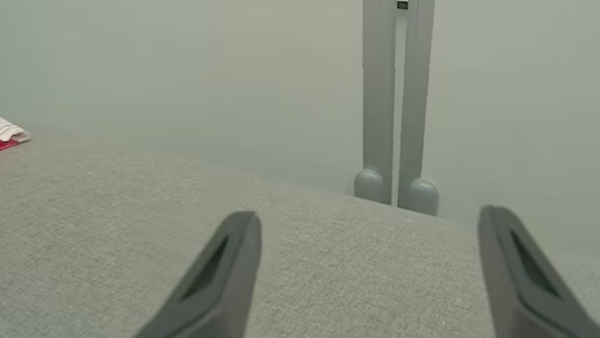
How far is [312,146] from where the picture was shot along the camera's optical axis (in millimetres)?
740

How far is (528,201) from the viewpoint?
2.034 ft

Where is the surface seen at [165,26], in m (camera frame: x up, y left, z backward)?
(0.195, 0.183, -0.780)

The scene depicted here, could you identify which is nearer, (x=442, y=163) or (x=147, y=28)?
(x=442, y=163)

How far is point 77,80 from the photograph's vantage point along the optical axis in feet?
3.004

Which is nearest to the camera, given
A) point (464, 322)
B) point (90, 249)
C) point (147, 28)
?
point (464, 322)

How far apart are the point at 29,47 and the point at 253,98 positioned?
0.431 metres

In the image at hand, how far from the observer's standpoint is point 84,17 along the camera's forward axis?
849 mm

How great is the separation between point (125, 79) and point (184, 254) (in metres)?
0.598

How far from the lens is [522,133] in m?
0.591

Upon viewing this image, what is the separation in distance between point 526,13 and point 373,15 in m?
0.168

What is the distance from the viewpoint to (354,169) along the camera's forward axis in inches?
28.42

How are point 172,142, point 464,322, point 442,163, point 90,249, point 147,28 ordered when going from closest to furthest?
point 464,322 → point 90,249 → point 442,163 → point 147,28 → point 172,142

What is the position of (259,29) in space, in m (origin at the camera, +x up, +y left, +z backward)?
(0.175, 0.050, -0.706)

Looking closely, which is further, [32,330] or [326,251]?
[326,251]

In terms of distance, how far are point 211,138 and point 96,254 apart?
1.649 feet

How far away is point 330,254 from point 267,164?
1.562ft

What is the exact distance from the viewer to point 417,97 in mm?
643

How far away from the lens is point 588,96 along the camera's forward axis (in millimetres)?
540

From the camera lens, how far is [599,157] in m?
0.559

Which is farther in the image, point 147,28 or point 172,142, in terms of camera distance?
point 172,142

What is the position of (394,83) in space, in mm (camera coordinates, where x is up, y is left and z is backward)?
(101, -111, -648)

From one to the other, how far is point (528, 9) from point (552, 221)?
0.793 ft
